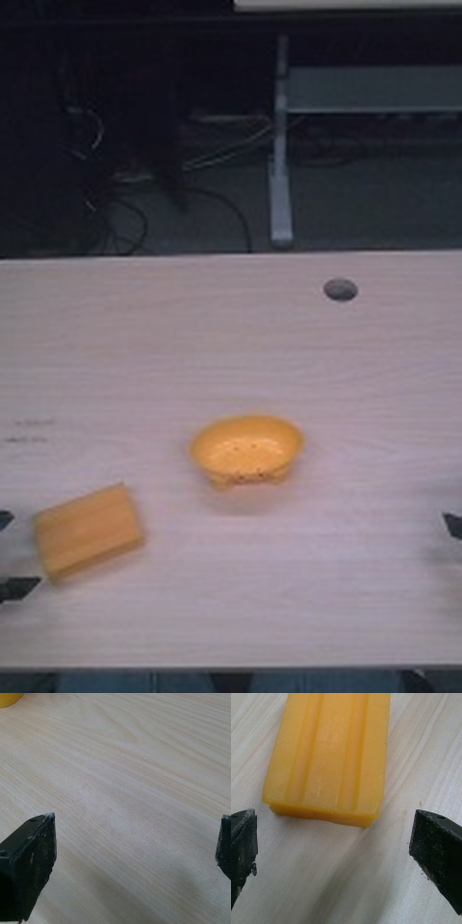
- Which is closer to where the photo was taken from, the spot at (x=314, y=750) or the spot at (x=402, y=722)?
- the spot at (x=314, y=750)
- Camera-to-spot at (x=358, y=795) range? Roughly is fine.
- approximately 12 centimeters
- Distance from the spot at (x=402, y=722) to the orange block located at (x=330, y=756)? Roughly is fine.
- approximately 8 centimeters
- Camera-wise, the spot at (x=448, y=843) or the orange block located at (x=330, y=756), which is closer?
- the spot at (x=448, y=843)
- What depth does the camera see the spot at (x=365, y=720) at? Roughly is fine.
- approximately 14 centimeters
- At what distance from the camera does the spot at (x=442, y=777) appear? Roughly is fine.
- approximately 17 centimeters
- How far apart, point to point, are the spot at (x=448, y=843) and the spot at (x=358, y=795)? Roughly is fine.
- approximately 6 centimeters
